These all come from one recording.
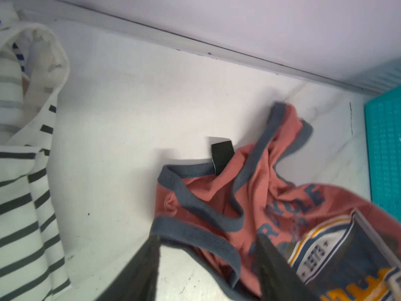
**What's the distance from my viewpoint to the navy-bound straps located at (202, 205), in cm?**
19.2 cm.

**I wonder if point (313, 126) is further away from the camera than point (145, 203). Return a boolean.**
True

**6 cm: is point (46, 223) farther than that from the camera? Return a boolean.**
True

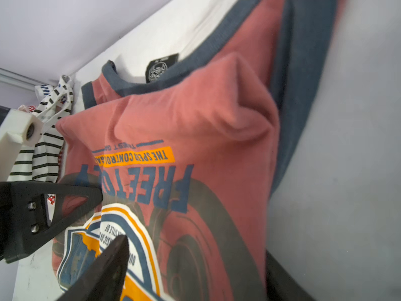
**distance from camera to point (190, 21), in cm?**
14.9 cm.

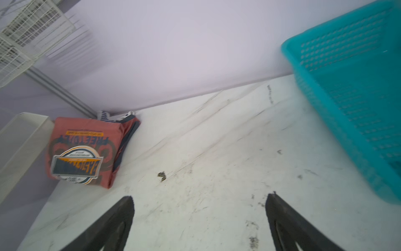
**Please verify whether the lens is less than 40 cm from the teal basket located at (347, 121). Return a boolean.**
True

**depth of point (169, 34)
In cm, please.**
40.6 cm.

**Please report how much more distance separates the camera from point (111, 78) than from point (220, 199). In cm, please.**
25.2 cm.

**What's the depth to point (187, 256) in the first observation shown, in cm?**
21.1 cm.

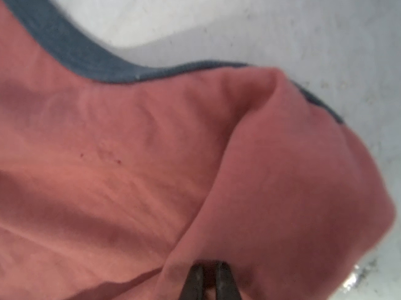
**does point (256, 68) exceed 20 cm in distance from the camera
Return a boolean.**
False

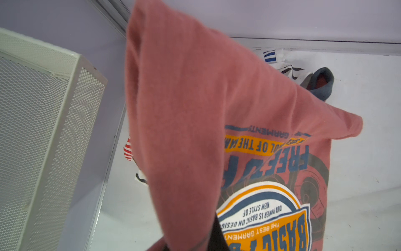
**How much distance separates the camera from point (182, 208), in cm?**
6.7 cm.

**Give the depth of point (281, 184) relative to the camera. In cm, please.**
13.5 cm.

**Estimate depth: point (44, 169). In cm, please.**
10.7 cm.

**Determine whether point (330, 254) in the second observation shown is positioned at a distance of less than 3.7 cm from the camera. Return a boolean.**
False

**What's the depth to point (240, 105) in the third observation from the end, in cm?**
42.5 cm.

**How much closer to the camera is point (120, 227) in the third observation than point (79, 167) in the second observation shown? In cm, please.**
10.5 cm.

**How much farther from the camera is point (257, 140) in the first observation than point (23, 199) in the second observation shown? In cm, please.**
11.4 cm.

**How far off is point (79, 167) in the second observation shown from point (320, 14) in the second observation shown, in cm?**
24.0 cm.

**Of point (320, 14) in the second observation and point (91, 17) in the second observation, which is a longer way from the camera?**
Point (91, 17) in the second observation.

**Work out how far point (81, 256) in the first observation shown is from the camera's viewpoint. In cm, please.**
17.6 cm.

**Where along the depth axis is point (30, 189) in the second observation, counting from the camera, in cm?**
14.6 cm.

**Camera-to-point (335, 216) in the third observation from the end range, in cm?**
22.7 cm.

